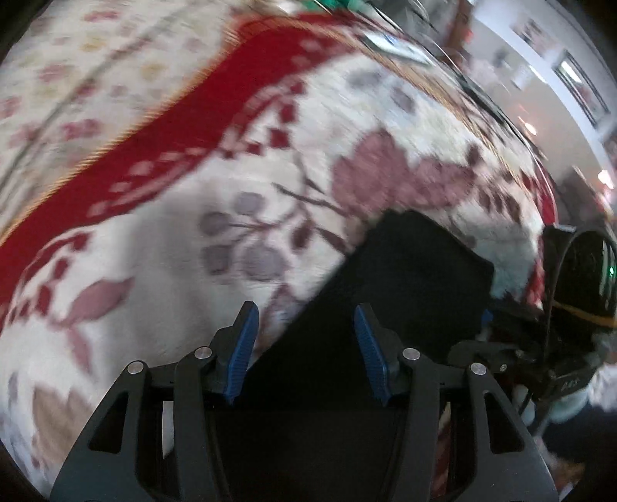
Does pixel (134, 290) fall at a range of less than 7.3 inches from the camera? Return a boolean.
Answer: true
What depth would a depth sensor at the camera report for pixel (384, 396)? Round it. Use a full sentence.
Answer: Pixel (384, 396) sits 3 inches from the camera.
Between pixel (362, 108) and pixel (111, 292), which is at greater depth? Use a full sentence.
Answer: Checking pixel (362, 108) against pixel (111, 292), the farther from the camera turns out to be pixel (362, 108).
